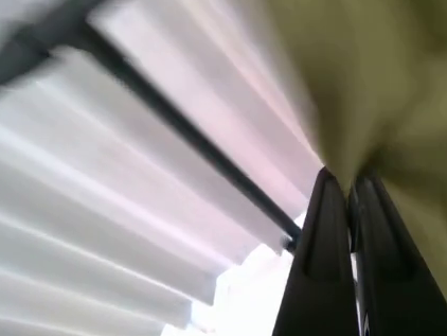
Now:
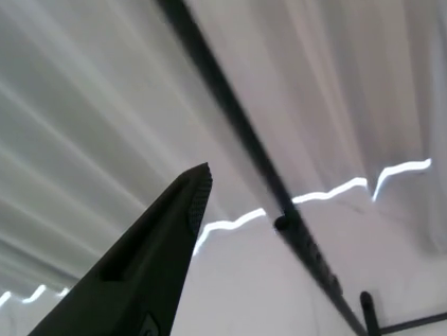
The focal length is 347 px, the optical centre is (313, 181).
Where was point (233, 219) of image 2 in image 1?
[240, 263]
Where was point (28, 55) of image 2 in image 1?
[4, 176]
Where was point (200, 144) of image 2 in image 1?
[187, 204]
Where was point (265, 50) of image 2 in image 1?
[219, 101]
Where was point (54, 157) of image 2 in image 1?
[53, 262]
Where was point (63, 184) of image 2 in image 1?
[68, 286]
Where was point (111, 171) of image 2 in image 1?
[111, 257]
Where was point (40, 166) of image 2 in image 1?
[42, 276]
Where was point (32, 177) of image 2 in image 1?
[36, 289]
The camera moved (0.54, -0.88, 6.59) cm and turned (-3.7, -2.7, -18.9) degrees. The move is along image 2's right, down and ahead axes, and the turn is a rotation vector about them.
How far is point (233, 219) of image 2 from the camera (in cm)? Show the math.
Match in image 1: (240, 263)
Lens distortion: small
With the camera's turn undone = (240, 263) rotated by (3.7, 2.7, 18.9) degrees = (239, 215)
Disparity in x = 239 - 233 = 6 px, too small to triangulate
Depth: about 149.8 cm
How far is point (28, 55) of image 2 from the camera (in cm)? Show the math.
Match in image 1: (4, 176)
Lens distortion: small
With the camera's turn undone = (4, 176) rotated by (3.7, 2.7, 18.9) degrees = (50, 60)
Disparity in x = 50 - 28 = 22 px
Pixels from centre = 50 - 313 = -263 px
Depth = (focal length * move right - pixels from centre * move ahead) / disparity = (347 * 0.54 - (-263) * 6.59) / 22 = (187.38 - (-1733.17)) / 22 = 1920.55 / 22 = 87.3 cm
